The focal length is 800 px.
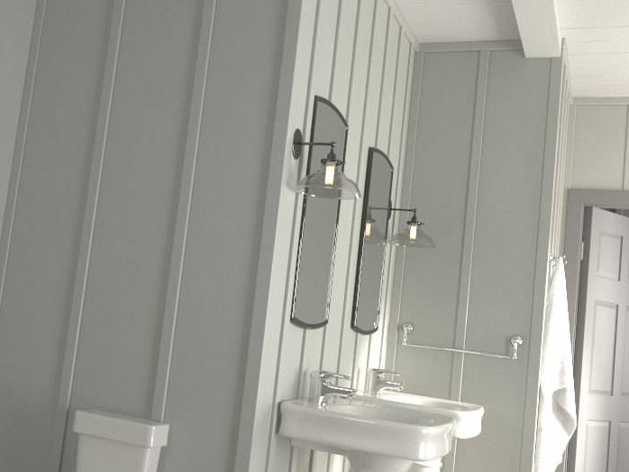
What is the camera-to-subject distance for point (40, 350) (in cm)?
295

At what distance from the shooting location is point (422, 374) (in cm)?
425

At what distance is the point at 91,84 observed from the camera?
3.04 metres

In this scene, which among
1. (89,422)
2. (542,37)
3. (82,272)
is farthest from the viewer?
(542,37)

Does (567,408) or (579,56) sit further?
(579,56)

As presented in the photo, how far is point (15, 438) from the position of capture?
293 centimetres

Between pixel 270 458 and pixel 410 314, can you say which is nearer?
pixel 270 458

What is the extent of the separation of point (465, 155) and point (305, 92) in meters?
1.67

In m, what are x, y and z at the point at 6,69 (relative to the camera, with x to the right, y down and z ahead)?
(-1.22, -0.66, 3.04)

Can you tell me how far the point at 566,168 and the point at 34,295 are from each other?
3.48m

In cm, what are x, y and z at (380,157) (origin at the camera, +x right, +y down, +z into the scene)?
(31, -38, 388)

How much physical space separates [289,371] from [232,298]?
40 centimetres

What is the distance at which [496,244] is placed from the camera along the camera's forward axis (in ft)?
13.9

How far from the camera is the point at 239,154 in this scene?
2.79 meters

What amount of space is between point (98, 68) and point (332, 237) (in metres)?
1.15

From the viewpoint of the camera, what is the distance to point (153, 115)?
9.61ft

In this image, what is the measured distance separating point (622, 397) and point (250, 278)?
11.4 feet

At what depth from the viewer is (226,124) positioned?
283 cm

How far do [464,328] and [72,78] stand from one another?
2.33 meters

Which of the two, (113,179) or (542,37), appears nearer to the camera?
(113,179)

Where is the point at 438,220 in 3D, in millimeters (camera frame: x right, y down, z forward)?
(652, -82, 4337)

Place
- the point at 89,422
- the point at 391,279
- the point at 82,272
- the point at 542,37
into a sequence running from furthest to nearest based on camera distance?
the point at 391,279, the point at 542,37, the point at 82,272, the point at 89,422

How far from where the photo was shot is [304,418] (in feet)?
9.03
